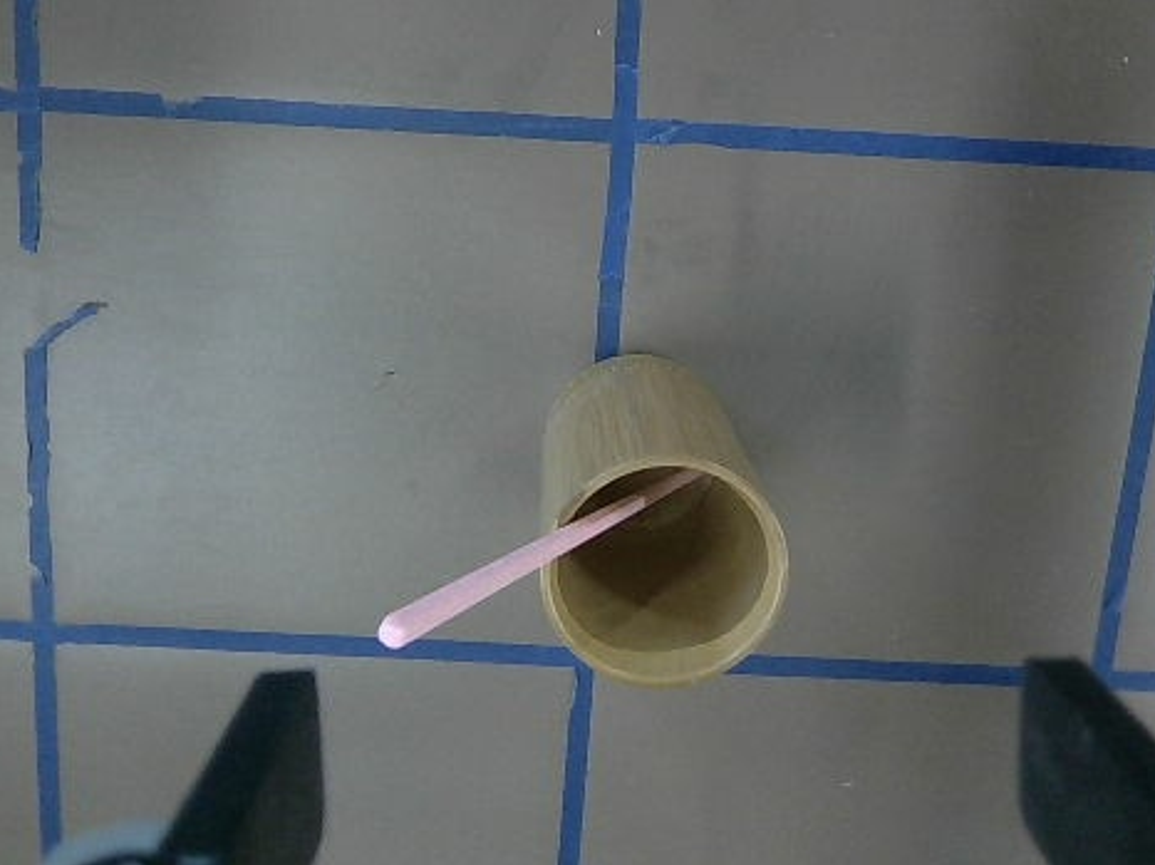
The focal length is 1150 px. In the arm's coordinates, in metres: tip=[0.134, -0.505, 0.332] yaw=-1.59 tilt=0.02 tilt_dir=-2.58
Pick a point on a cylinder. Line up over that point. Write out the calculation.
Cylinder: pixel (635, 417)
Spot straight below the gripper: (597, 307)
Error right in the image ≈ 0.012 m
Error up in the image ≈ -0.027 m
Image right, in the arm's axes = (cos(yaw), sin(yaw)) = (cos(-1.59), sin(-1.59)) = (-0.019, -1.000)
Image up, in the arm's axes = (-sin(yaw), cos(yaw)) = (1.000, -0.019)
Move = error right × image right + error up × image up = 0.012 × (-0.019, -1.000) + (-0.027) × (1.000, -0.019) = (-0.027, -0.011) m
Target = tip + move = (0.134, -0.505) + (-0.027, -0.011) = (0.107, -0.516) m
Distance to move = √((-0.027)² + (-0.011)²) = 0.029 m
Already lined up (within 0.02 m)? 0.029 ≥ 0.02, so no
